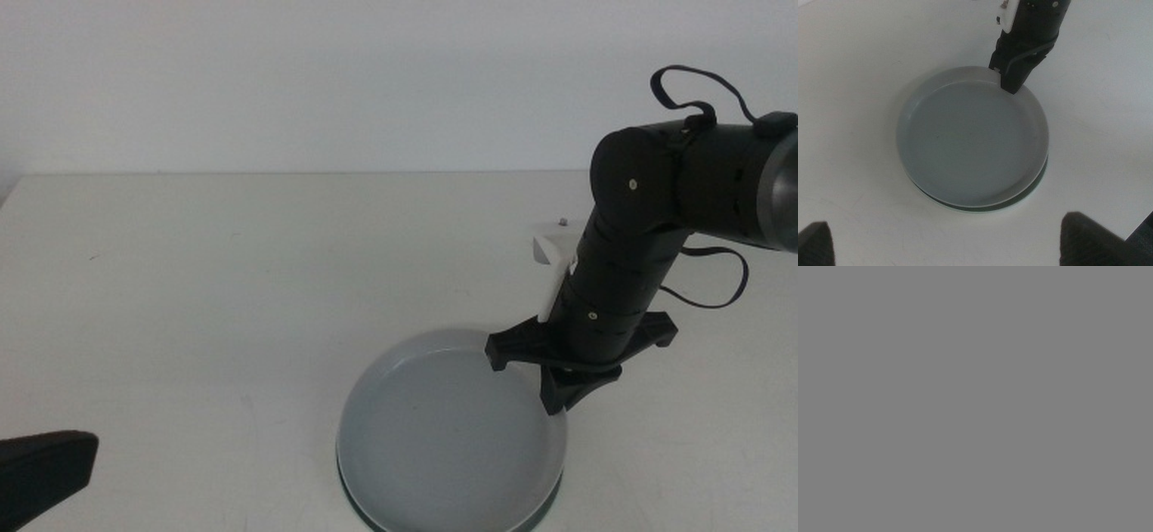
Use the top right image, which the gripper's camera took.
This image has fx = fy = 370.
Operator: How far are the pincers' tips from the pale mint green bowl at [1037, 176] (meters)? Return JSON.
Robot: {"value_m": 0.323}
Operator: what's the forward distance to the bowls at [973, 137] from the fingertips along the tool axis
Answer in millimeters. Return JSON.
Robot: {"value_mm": 345}
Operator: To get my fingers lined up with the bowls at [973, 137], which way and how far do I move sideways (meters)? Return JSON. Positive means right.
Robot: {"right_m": 0.041}
